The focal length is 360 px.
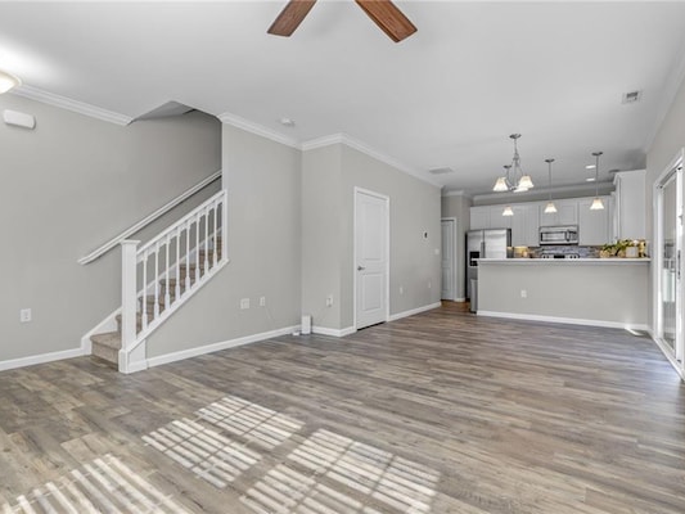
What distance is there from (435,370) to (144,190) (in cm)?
388

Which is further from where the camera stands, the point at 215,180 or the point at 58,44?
the point at 215,180

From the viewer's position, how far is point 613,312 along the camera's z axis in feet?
17.6

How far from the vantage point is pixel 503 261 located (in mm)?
6234

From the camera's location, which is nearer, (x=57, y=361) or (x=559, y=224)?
(x=57, y=361)

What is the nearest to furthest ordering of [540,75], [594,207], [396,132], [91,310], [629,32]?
[629,32] → [540,75] → [91,310] → [396,132] → [594,207]

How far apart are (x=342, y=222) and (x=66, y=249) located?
3.06 metres

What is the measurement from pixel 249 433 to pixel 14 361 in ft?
9.22

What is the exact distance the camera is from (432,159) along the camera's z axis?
5.96m

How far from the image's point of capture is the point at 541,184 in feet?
25.5

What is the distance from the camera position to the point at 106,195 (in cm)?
409

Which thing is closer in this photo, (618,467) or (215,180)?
(618,467)

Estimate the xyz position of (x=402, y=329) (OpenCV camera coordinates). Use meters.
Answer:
(0.87, 1.04, 5.23)

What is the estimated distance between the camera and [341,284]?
484cm

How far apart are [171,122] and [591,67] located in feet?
15.1

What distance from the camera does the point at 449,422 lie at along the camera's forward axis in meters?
2.27

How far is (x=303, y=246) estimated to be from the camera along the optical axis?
5.17 meters

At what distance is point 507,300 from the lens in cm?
627

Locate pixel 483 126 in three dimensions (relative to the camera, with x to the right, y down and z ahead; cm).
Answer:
(173, -160, 444)

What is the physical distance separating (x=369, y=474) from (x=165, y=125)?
463 centimetres

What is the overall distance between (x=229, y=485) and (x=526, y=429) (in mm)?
1685

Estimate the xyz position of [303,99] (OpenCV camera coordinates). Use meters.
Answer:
(-0.39, -1.60, 3.71)

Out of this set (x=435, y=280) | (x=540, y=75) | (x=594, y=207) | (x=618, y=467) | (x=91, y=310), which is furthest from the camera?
(x=435, y=280)
